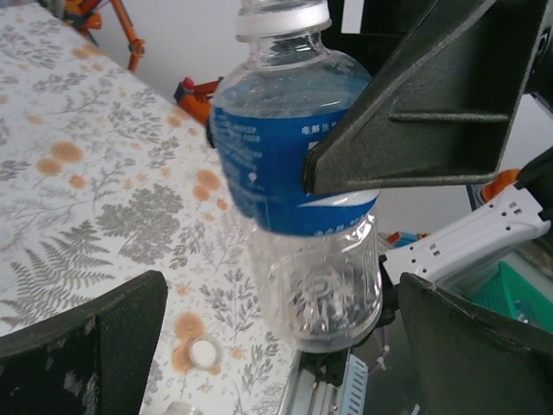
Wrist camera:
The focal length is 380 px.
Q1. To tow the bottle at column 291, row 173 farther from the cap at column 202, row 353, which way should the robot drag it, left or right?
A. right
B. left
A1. A

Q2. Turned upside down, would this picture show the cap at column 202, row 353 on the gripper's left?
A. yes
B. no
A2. B

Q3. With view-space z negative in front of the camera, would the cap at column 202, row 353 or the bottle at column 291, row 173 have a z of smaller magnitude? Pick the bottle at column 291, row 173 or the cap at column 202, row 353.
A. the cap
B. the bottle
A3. B

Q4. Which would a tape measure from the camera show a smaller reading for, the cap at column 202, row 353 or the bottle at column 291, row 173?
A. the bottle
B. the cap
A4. A

